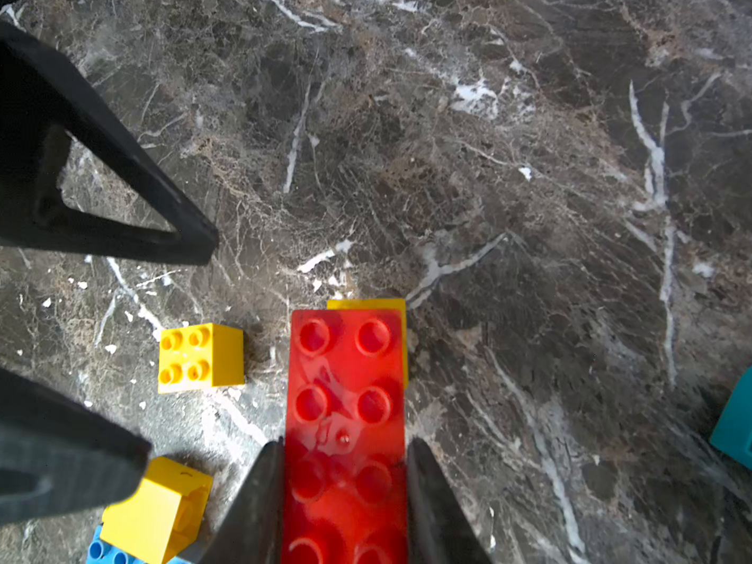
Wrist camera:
Q: To stretch a string straight from the camera to one object, which needs the longer string, the red lego brick seen at (345, 501) or the yellow lego brick seen at (200, 350)?
A: the yellow lego brick
Q: Which side of the yellow lego brick seen at (200, 350) would I tap, right or left as seen in the image, to move it farther from the red lego brick seen at (345, 501)?
A: right
Q: Name the side of the red lego brick seen at (345, 501) where the yellow lego brick seen at (200, 350) is, left or right.
A: left
Q: Considering only the yellow lego brick seen at (200, 350) and the red lego brick seen at (345, 501), is the yellow lego brick seen at (200, 350) in the background or the foreground?
A: the background
